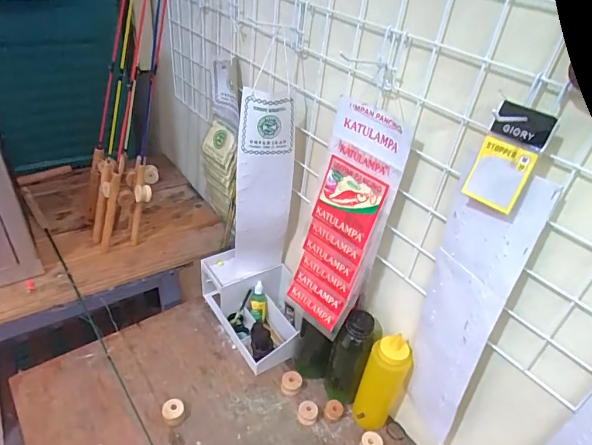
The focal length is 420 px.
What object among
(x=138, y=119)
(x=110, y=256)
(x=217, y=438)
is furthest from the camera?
(x=138, y=119)

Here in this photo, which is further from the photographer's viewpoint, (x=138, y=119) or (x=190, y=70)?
(x=138, y=119)

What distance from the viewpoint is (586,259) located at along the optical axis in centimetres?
39.1

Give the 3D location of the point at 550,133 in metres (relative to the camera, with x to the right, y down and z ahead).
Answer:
(0.220, -0.077, 0.361)

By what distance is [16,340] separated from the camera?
3.839 ft

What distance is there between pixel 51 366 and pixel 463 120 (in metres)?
0.767

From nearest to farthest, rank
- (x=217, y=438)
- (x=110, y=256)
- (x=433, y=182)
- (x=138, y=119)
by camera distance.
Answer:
(x=433, y=182)
(x=217, y=438)
(x=110, y=256)
(x=138, y=119)

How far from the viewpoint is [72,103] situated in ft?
3.150

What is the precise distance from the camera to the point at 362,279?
60.2 cm

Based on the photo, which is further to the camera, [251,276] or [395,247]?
[251,276]

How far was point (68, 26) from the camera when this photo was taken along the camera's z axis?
0.829 metres

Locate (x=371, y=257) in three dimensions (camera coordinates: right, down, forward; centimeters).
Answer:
(10.5, 4.9, 58.2)

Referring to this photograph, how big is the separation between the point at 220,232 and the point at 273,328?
9.44 inches

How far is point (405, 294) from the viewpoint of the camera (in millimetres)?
612

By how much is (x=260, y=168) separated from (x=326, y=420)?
42.7 centimetres

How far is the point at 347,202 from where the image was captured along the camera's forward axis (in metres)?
0.567

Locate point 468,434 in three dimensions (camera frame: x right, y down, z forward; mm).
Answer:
(246, 302, 592)

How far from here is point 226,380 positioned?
0.734 m

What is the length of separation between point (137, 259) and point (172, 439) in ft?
1.140

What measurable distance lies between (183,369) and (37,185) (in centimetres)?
59.3

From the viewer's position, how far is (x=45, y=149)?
0.999 metres

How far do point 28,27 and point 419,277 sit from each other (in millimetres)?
835

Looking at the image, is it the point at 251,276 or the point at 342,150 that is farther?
the point at 251,276
